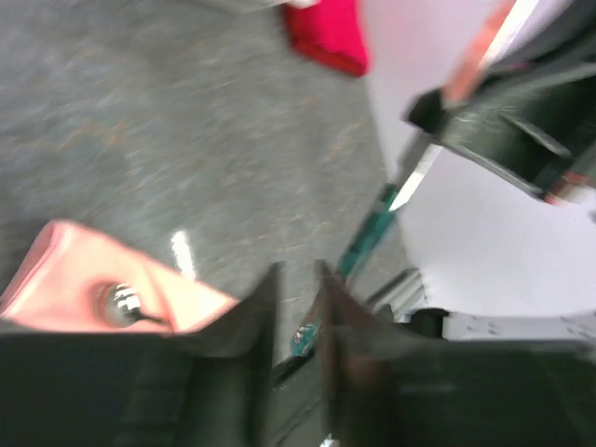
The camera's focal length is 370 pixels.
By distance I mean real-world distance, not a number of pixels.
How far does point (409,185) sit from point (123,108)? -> Estimated: 31.5 cm.
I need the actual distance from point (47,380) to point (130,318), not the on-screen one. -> roughly 31.9 cm
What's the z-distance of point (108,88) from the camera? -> That's 35.5 cm.
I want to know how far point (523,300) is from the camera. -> 77.9 cm from the camera.
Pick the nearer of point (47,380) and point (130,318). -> That's point (47,380).
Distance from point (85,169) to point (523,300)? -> 83.8 cm
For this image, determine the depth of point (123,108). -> Depth: 36.4 cm.
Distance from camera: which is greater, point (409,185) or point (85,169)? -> I think point (85,169).
